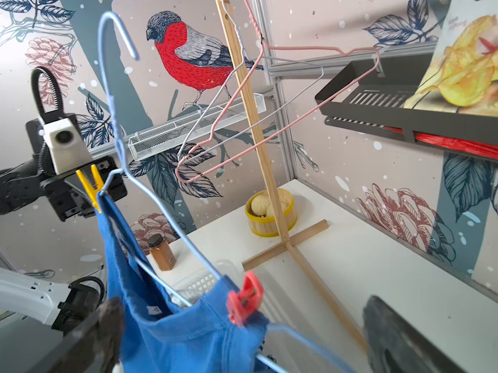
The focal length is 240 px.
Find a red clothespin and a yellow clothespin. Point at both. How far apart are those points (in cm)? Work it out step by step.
Red clothespin: pixel (244, 302), depth ≈ 14.3 cm
Yellow clothespin: pixel (92, 192), depth ≈ 32.7 cm
Offset across the image ≈ 21.1 cm
Depth offset = 32.7 - 14.3 = 18.4 cm
Total distance = √(offset across the image² + depth offset²) = √(21.1² + 18.4²) = 28.0 cm
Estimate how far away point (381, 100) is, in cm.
45.5
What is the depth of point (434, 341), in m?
0.412
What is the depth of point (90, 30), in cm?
67.4
